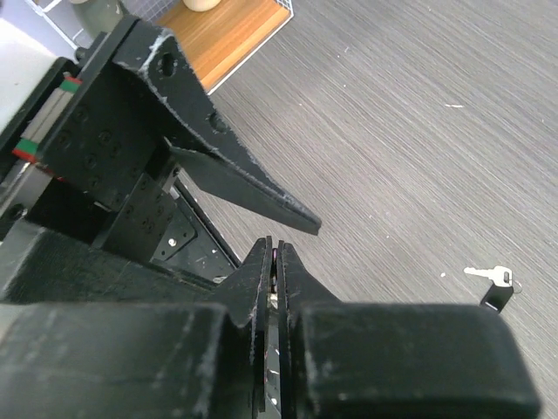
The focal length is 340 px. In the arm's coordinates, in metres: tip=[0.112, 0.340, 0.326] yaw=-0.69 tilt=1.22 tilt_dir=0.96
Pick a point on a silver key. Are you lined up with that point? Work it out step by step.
Silver key: pixel (497, 275)
Spot straight below the gripper: (325, 301)
Error right in the picture ~ 0.206 m
Error up in the picture ~ 0.029 m
Picture right, in the arm's axes = (cos(yaw), sin(yaw)) = (cos(-0.69), sin(-0.69)) = (0.771, -0.637)
Picture up, in the arm's axes = (-sin(yaw), cos(yaw)) = (0.637, 0.771)
Move = error right * picture right + error up * picture up = 0.206 * (0.771, -0.637) + 0.029 * (0.637, 0.771) = (0.177, -0.109) m
Target = tip + move = (0.112, 0.340) + (0.177, -0.109) = (0.289, 0.231) m
Length of the move = sqrt(0.177**2 + (-0.109)**2) = 0.208 m
Lined up (within 0.02 m)? 0.208 >= 0.02, so no
